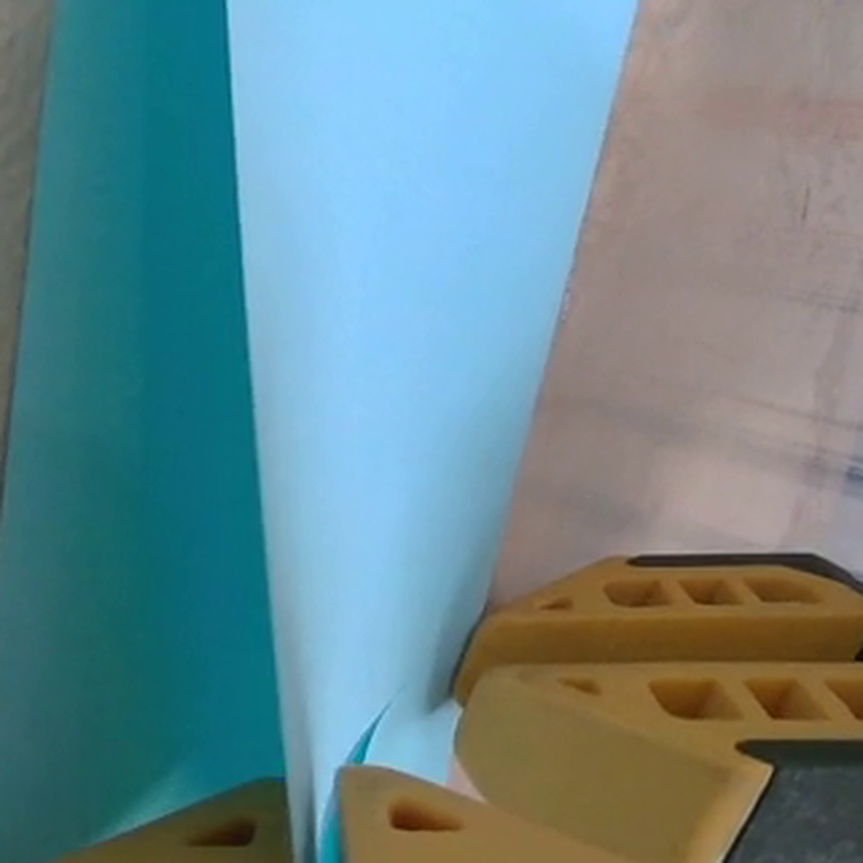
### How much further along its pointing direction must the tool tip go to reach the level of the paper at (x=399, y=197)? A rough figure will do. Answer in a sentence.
The paper at (x=399, y=197) lies ahead of the gripper tips, along the gripper axis, by 4 cm.

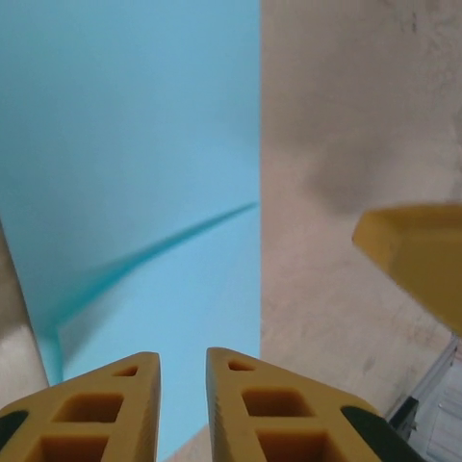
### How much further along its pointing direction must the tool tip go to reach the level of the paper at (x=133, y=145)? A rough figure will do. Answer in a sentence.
The paper at (x=133, y=145) lies ahead of the gripper tips, along the gripper axis, by 4 cm.

